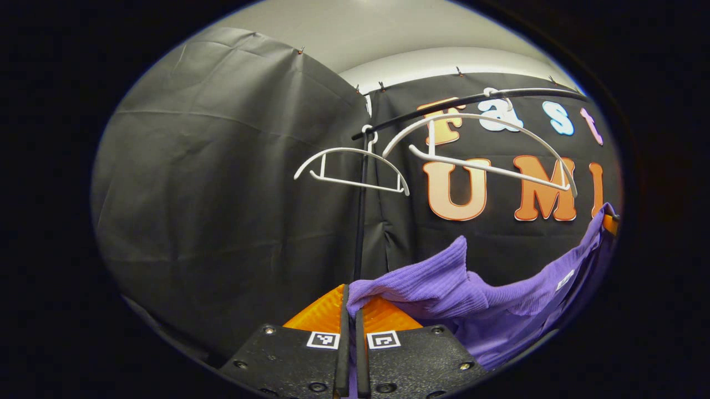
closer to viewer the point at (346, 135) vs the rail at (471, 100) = rail at (471, 100)
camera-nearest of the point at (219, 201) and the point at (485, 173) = point at (219, 201)
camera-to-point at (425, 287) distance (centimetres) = 9.5
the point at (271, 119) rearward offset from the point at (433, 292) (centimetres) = 39.2
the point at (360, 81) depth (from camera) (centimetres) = 166.3
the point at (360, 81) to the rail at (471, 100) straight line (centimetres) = 202.5
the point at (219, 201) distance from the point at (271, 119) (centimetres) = 34.4
